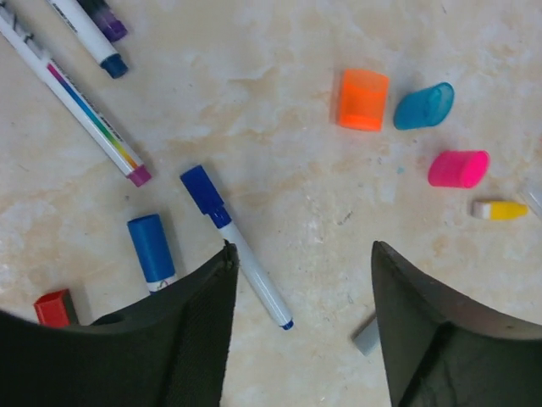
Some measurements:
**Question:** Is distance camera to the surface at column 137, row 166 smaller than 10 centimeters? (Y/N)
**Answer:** N.

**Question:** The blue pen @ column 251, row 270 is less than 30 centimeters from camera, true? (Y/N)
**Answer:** Y.

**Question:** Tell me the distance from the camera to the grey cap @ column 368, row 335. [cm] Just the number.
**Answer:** 22.5

